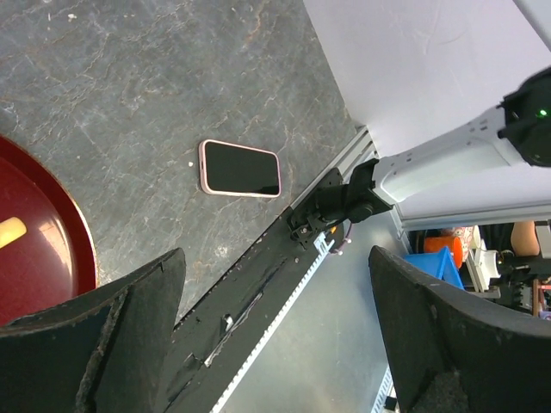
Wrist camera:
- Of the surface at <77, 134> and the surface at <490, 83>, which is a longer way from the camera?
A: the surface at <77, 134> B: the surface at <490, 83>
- B
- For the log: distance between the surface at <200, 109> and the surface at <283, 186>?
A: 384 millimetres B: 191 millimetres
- B
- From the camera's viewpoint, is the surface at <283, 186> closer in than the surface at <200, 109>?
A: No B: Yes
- A
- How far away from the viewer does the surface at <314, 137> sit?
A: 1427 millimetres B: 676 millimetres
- B
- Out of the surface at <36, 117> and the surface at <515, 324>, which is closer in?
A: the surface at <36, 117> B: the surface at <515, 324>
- B
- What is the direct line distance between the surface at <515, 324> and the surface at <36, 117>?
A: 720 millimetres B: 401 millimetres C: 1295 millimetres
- B
